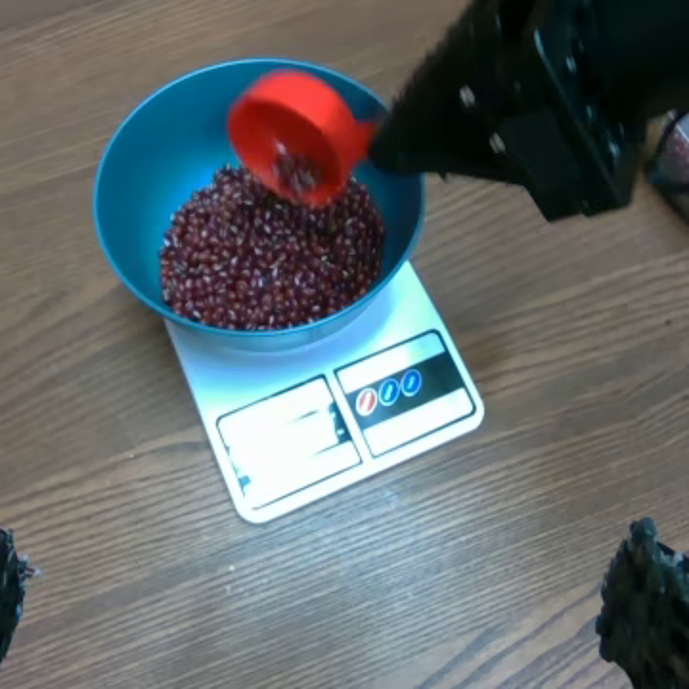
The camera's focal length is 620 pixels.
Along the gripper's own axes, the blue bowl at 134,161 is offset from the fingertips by 0.104 metres to the left, 0.014 metres up and 0.277 metres forward.
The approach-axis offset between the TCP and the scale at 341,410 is 0.233 metres.
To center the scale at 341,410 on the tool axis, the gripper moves 0.010 metres to the right and 0.117 metres down.
